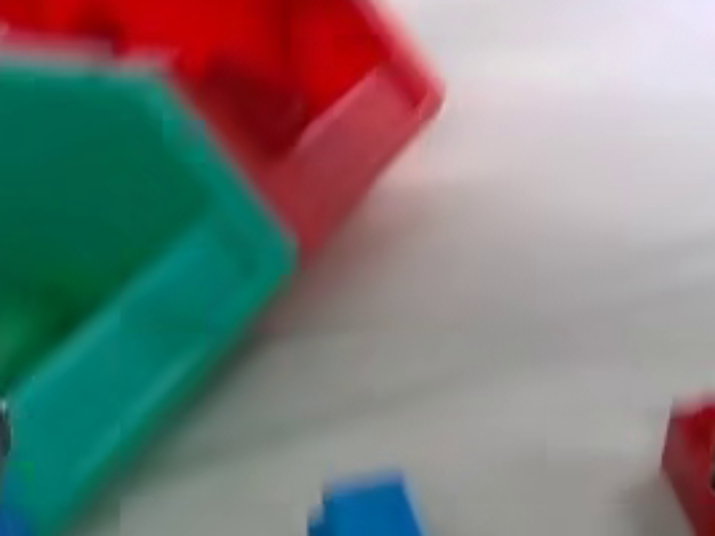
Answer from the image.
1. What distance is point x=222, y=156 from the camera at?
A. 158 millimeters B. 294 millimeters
B. 294 millimeters
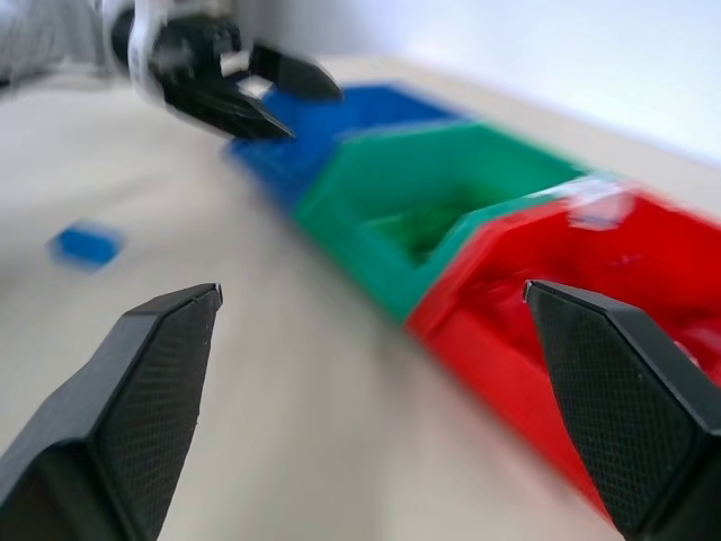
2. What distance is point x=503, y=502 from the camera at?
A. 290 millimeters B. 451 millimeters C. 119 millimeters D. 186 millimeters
D. 186 millimeters
